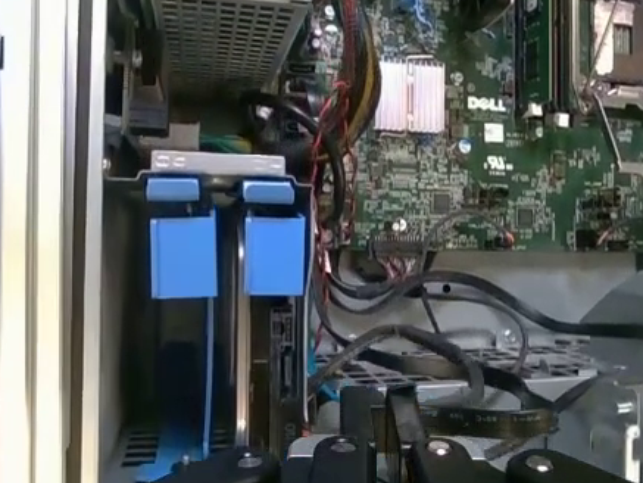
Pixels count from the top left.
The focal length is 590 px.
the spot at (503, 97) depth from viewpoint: 14.4 inches
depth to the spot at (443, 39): 14.0 inches
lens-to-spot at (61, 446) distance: 12.9 inches
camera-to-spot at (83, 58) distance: 6.9 inches
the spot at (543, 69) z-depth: 13.6 inches
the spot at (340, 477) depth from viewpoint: 4.0 inches
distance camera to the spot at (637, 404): 8.9 inches
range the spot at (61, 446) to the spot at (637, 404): 11.5 inches
